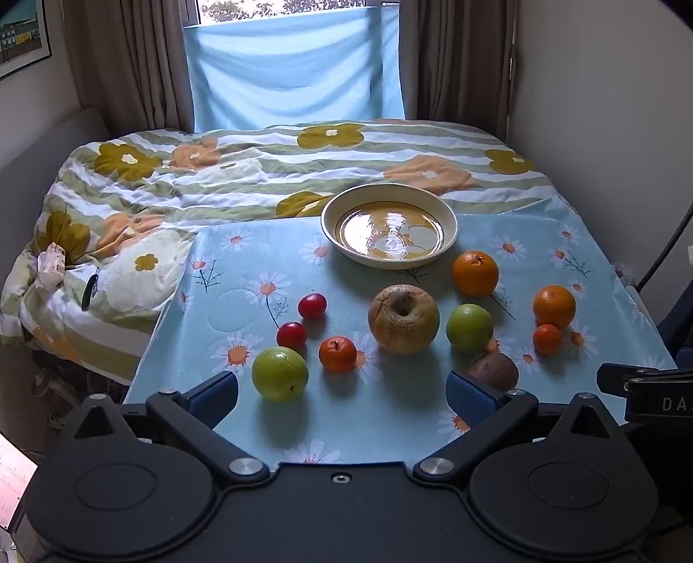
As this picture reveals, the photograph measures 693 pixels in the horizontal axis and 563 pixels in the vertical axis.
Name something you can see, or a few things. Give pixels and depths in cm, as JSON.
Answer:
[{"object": "daisy-print cloth", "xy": [390, 416], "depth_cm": 29.9}]

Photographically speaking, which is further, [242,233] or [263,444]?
[242,233]

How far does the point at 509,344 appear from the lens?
341mm

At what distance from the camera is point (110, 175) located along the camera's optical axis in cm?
95.2

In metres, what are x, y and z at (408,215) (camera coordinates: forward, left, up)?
(0.496, -0.107, 0.135)

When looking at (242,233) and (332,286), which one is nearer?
(332,286)

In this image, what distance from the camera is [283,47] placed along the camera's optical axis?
1.237 meters

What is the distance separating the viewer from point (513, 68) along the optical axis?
1069mm

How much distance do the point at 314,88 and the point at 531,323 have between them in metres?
1.596

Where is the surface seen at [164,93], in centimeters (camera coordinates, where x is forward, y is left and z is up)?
(121.8, 90.3, 105.8)

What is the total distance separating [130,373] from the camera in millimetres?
699

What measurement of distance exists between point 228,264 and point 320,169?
68.4cm

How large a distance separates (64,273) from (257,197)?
2.268ft

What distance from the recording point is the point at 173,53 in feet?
3.522

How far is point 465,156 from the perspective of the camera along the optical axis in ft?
3.486

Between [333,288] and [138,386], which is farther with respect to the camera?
[333,288]

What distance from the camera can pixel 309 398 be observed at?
0.316m

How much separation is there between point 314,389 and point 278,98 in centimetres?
163.5
